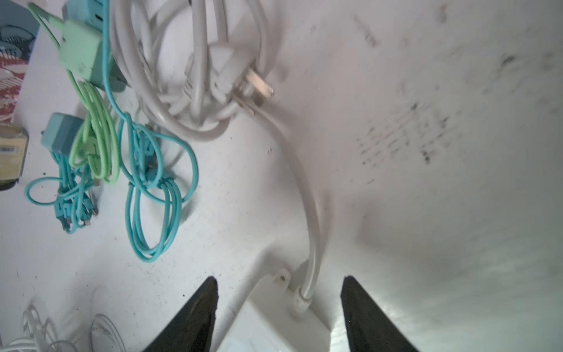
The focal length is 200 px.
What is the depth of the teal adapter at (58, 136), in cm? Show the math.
True span ~ 4.2 cm
Edges: (52, 152), (68, 114)
Span in pixels = sqrt((68 - 52)**2 + (152 - 114)**2) = 41 px
Distance = focal length * true span / span in pixels = 200 * 4.2 / 41 = 20.5 cm
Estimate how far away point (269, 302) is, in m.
0.116
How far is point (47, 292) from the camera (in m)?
0.315
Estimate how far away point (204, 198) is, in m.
0.162
